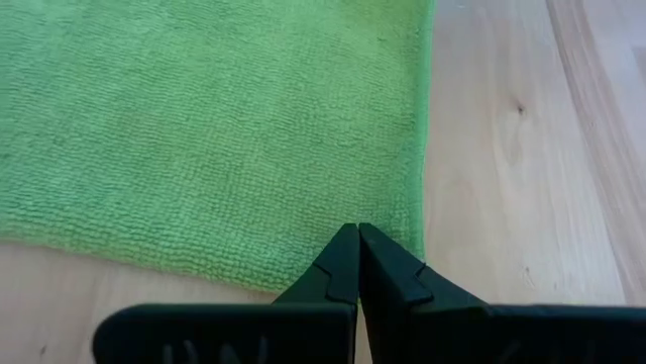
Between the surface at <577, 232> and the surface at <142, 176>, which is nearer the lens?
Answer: The surface at <142, 176>
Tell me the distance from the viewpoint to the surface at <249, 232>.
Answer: About 11.0 centimeters
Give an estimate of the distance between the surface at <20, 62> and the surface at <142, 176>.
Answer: About 6.6 centimeters
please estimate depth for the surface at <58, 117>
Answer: About 11.5 centimeters
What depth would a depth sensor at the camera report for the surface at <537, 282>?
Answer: About 12.2 centimeters
